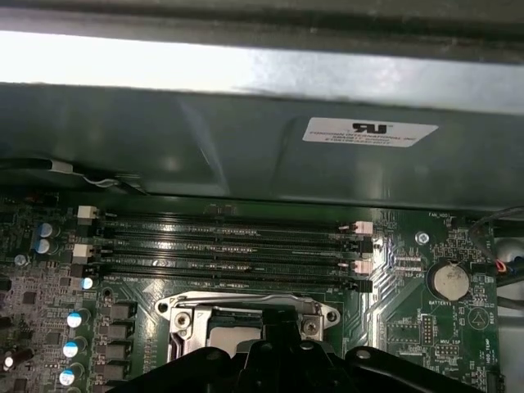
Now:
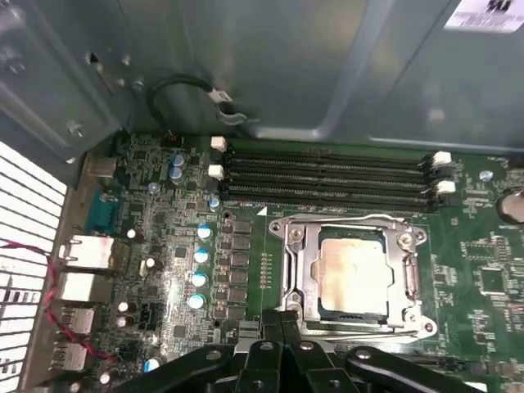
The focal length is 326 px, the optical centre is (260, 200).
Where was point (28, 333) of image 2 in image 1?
out of view
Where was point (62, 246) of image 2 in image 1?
out of view
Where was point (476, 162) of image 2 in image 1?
[413, 221]
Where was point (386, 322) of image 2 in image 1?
out of view
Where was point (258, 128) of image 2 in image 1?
[145, 184]
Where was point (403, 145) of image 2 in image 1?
[323, 202]
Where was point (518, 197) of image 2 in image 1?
[454, 270]
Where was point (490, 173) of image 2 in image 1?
[426, 237]
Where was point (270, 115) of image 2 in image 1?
[148, 177]
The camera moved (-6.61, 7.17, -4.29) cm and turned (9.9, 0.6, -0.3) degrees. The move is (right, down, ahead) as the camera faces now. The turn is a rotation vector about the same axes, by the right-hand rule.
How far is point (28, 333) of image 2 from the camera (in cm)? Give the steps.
Same point in image 1: out of view, so can't triangulate
Estimated depth ~ 14.9 cm
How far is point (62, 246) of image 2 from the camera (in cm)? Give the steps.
Same point in image 1: out of view, so can't triangulate
Estimated depth ~ 17.1 cm
